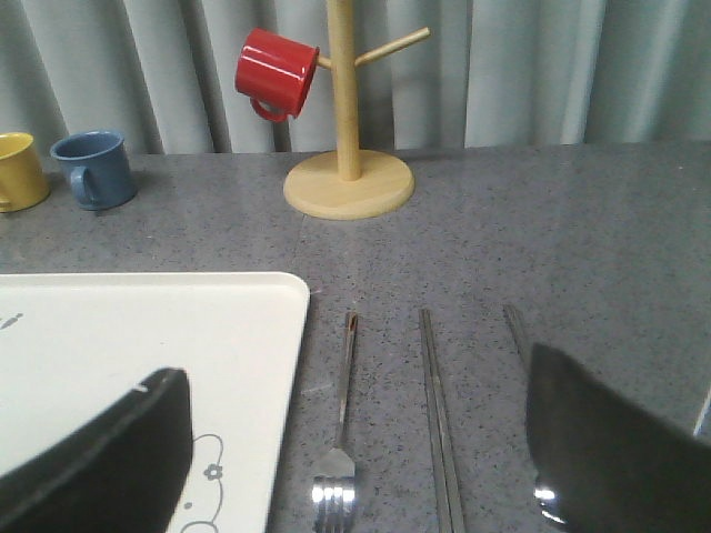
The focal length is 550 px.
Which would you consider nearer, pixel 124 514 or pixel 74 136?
pixel 124 514

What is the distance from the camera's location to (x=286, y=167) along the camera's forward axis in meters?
0.68

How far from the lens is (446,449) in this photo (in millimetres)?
339

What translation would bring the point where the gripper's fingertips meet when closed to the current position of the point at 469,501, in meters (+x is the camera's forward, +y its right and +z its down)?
(0.200, 0.064, 0.110)

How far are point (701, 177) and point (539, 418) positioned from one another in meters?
0.61

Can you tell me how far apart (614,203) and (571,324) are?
0.664ft

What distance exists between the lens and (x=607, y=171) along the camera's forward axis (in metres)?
0.62

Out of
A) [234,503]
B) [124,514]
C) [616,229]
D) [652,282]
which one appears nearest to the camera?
[124,514]

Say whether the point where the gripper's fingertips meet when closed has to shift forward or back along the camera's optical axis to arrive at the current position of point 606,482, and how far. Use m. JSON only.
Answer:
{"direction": "back", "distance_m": 0.031}

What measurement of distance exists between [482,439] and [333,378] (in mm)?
111

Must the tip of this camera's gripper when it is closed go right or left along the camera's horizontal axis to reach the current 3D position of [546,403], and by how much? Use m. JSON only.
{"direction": "right", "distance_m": 0.034}

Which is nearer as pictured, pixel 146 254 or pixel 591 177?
pixel 146 254

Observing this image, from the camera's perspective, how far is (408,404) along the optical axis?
0.37m

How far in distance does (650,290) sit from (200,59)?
21.83 inches

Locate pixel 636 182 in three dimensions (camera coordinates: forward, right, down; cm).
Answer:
(59.8, 30.8, -7.7)

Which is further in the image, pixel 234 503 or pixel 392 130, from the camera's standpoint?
pixel 392 130

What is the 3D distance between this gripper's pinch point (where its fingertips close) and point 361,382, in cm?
28.2

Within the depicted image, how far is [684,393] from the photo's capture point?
0.37m

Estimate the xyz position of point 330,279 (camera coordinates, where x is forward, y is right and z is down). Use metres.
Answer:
(0.490, -0.019, 0.023)

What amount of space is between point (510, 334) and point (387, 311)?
98 millimetres

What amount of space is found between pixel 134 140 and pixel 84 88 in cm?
8.4

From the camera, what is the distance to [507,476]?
1.073 feet

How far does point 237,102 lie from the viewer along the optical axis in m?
0.69

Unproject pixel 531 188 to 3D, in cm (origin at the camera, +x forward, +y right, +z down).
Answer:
(60.2, 19.7, -7.2)

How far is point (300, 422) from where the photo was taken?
1.203 ft

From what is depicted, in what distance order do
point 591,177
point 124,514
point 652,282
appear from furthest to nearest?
point 591,177 > point 652,282 > point 124,514

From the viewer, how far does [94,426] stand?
0.289 feet
